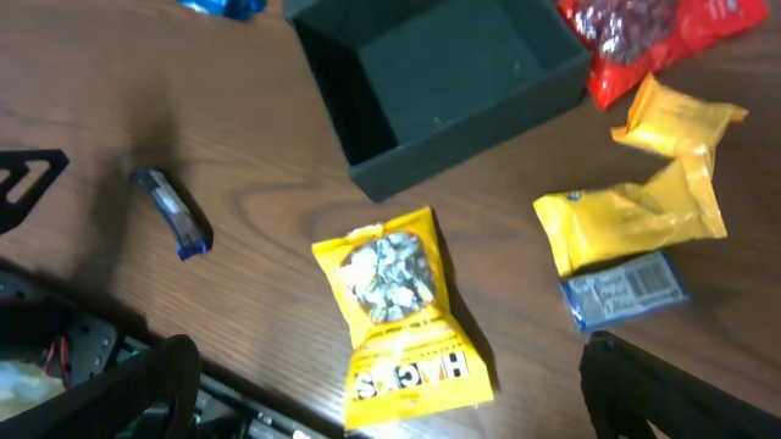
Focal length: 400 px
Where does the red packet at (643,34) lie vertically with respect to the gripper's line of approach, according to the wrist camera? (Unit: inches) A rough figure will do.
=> Up by 3 inches
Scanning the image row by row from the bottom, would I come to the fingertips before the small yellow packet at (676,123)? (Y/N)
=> Y
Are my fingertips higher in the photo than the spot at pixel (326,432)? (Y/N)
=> Y
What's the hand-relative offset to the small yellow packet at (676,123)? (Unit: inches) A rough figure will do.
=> Right by 9 inches, up by 0 inches, forward by 9 inches
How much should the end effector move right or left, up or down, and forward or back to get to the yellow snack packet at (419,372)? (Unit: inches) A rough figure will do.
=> Right by 1 inch, down by 6 inches, forward by 6 inches
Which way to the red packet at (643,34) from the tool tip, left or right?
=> Right
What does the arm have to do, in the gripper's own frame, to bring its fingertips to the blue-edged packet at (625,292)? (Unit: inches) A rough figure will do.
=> Right by 7 inches, down by 4 inches, forward by 6 inches
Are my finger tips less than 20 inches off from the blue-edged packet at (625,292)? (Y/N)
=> Y
